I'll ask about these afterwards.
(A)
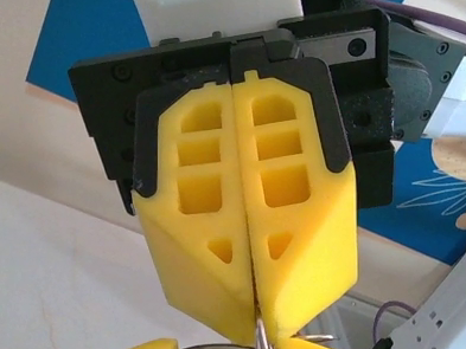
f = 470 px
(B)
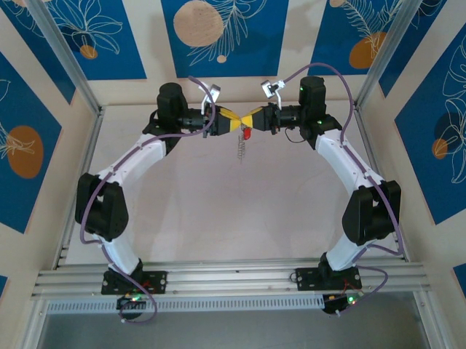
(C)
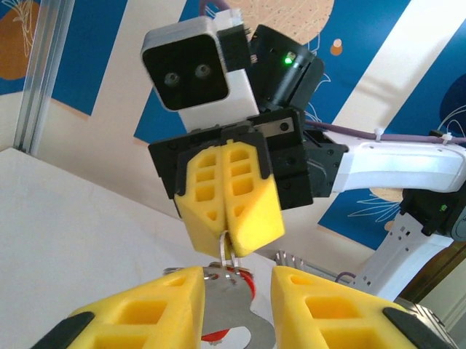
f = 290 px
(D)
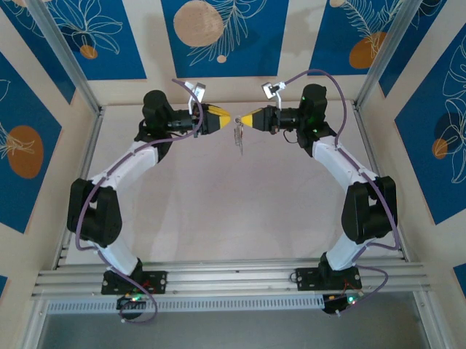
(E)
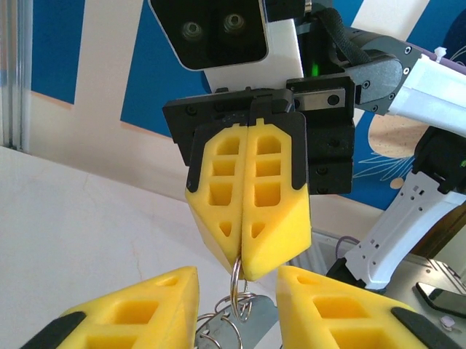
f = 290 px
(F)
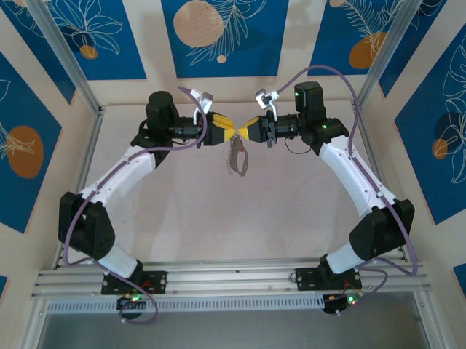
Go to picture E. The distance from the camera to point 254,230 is 10.4 centimeters.
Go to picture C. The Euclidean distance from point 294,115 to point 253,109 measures 2.8 centimeters.
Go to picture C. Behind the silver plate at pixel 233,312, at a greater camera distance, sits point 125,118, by 57.2 centimeters.
